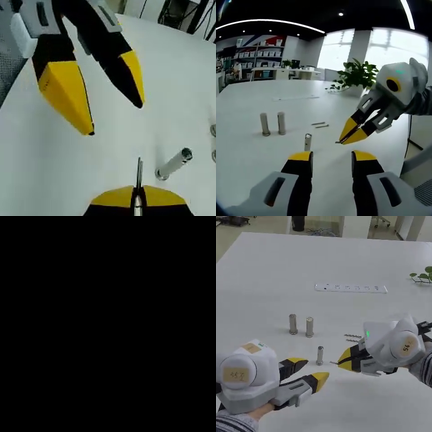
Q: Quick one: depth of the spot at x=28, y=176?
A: around 171 millimeters
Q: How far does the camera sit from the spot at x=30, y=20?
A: around 97 millimeters
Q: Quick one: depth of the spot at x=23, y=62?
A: around 287 millimeters
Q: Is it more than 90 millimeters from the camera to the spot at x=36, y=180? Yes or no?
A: yes
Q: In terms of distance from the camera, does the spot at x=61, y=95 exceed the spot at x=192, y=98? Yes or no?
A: no
